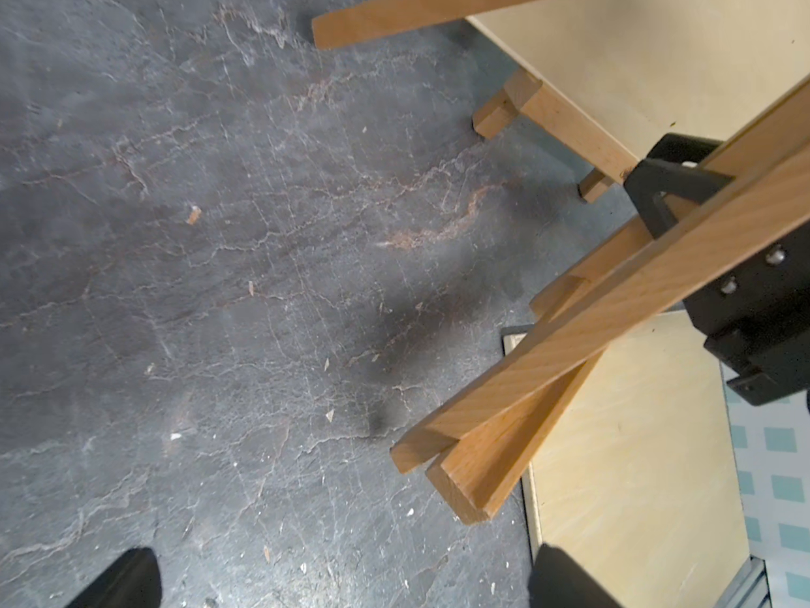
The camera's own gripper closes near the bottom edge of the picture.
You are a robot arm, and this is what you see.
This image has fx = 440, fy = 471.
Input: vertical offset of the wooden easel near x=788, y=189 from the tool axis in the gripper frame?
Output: 7.0 centimeters up
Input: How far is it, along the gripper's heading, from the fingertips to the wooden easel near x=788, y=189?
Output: approximately 3.7 centimeters
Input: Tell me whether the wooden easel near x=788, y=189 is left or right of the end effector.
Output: right
